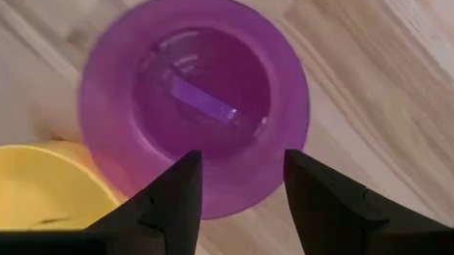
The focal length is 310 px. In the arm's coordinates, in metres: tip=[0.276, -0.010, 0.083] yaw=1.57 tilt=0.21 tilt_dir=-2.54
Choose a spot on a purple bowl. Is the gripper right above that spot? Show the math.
Purple bowl: at (193, 98)
Spot straight below the gripper: (254, 110)
Offset right in the picture ≈ -0.040 m
Offset up in the picture ≈ 0.008 m
Picture right, in the arm's axes = (cos(yaw), sin(yaw)) = (cos(1.57), sin(1.57)) = (0.001, 1.000)
Picture up, in the arm's axes = (-sin(yaw), cos(yaw)) = (-1.000, 0.001)
Move = offset right × picture right + offset up × picture up = -0.040 × (0.001, 1.000) + 0.008 × (-1.000, 0.001) = (-0.008, -0.040) m
New position = tip + move = (0.276, -0.010) + (-0.008, -0.040) = (0.268, -0.050) m
Distance to move = √((-0.008)² + (-0.040)²) = 0.041 m
Lined up (within 0.02 m)? 0.041 ≥ 0.02, so no
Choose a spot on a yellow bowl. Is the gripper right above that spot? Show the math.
Yellow bowl: at (9, 189)
Spot straight below the gripper: (254, 110)
Offset right in the picture ≈ -0.167 m
Offset up in the picture ≈ -0.056 m
Picture right, in the arm's axes = (cos(yaw), sin(yaw)) = (cos(1.57), sin(1.57)) = (0.001, 1.000)
Picture up, in the arm's axes = (-sin(yaw), cos(yaw)) = (-1.000, 0.001)
Move = offset right × picture right + offset up × picture up = -0.167 × (0.001, 1.000) + (-0.056) × (-1.000, 0.001) = (0.056, -0.167) m
New position = tip + move = (0.276, -0.010) + (0.056, -0.167) = (0.332, -0.177) m
Distance to move = √(0.056² + (-0.167)²) = 0.176 m
Lined up (within 0.02 m)? 0.176 ≥ 0.02, so no
